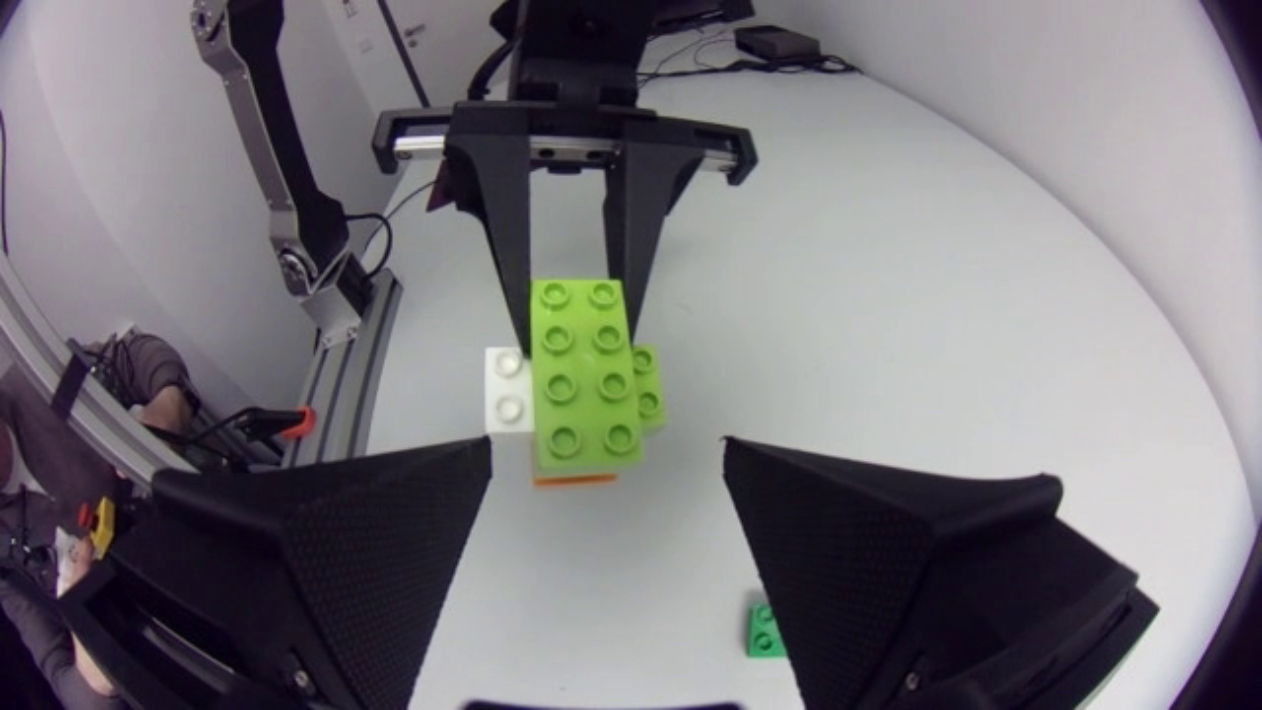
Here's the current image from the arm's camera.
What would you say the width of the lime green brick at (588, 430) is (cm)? Maybe 2.9 centimetres.
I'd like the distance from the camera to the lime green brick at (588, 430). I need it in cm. 12.7 centimetres.
